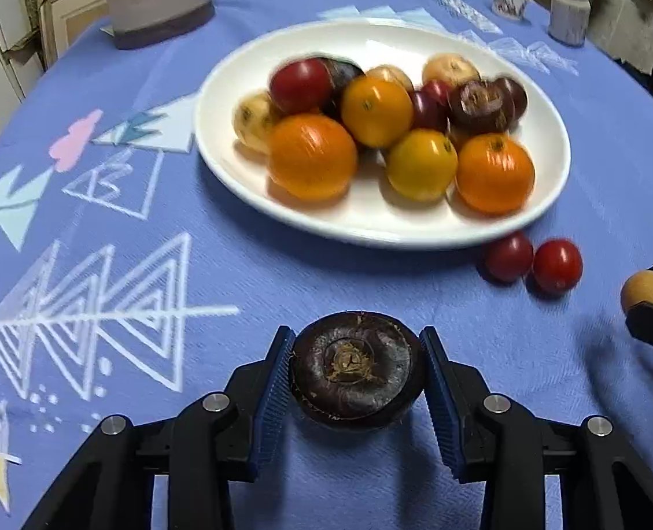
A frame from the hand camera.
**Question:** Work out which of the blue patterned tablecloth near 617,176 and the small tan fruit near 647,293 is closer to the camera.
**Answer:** the small tan fruit

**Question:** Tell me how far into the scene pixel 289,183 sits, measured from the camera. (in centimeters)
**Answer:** 17.1 cm

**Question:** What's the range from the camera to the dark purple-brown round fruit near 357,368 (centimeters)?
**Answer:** 10.4 cm

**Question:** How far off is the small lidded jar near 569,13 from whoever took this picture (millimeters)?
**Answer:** 334 mm

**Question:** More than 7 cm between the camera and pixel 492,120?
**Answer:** yes

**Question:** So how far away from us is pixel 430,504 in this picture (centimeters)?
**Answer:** 11.8 cm

